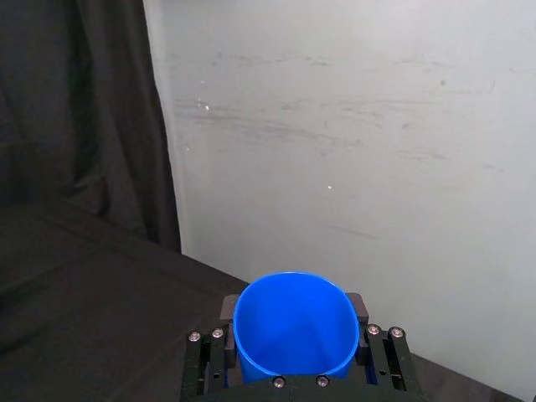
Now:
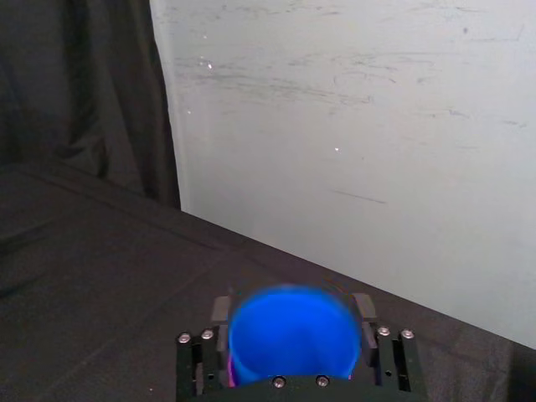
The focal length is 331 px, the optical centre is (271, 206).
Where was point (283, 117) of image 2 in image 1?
[277, 156]
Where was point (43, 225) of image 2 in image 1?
[48, 271]
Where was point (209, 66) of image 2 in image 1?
[207, 108]
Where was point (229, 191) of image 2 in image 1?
[227, 224]
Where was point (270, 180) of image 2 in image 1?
[266, 215]
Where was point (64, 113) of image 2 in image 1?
[68, 154]
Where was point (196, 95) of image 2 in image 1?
[194, 134]
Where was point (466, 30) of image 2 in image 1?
[443, 83]
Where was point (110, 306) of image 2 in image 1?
[113, 357]
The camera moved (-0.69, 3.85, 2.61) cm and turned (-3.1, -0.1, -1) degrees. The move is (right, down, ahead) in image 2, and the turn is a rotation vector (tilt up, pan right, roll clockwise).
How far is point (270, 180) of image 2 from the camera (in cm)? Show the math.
In image 1: (266, 215)
Lens distortion: small
Without the rotation = (266, 215) rotated by (3.1, 0.1, 1) degrees = (267, 197)
Shift in y = 197 - 180 = 17 px
Pixels from centre = 197 - 206 = -9 px
Depth = (focal length * move down - pixels from centre * move ahead) / shift = (331 * 3.85 - (-9) * 2.61) / 17 = (1274.35 - (-23.49)) / 17 = 1297.84 / 17 = 76.3 cm
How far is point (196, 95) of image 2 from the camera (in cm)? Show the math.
In image 1: (194, 134)
Lens distortion: small
Without the rotation = (194, 134) rotated by (3.1, 0.1, 1) degrees = (195, 114)
Shift in y = 114 - 95 = 19 px
Pixels from centre = 114 - 206 = -92 px
Depth = (focal length * move down - pixels from centre * move ahead) / shift = (331 * 3.85 - (-92) * 2.61) / 19 = (1274.35 - (-240.12)) / 19 = 1514.47 / 19 = 79.7 cm
